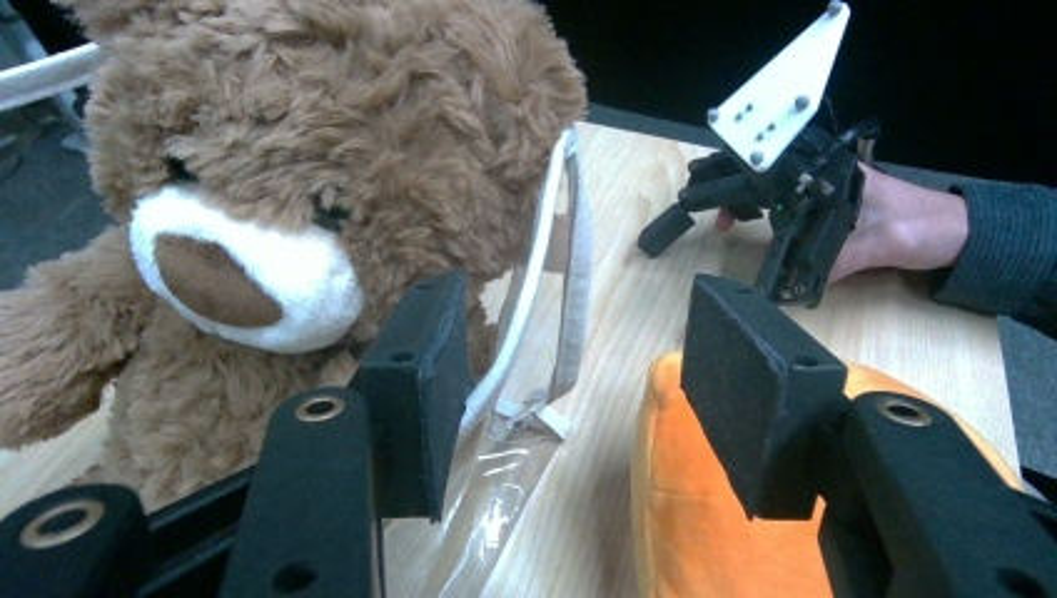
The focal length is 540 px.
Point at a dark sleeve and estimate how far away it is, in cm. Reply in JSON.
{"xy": [1000, 280], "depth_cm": 32.1}
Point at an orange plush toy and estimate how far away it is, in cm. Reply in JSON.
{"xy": [709, 554], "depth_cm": 18.6}
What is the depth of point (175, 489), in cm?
18.5
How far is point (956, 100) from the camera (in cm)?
113.7
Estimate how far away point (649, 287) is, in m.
0.381
